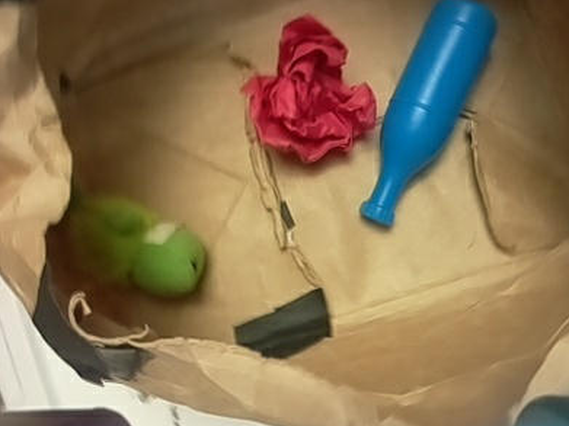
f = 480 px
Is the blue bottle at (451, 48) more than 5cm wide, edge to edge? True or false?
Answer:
False
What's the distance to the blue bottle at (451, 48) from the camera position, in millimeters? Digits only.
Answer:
214
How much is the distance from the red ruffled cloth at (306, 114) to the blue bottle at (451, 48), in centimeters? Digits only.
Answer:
7
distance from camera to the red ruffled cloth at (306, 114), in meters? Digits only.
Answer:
0.21
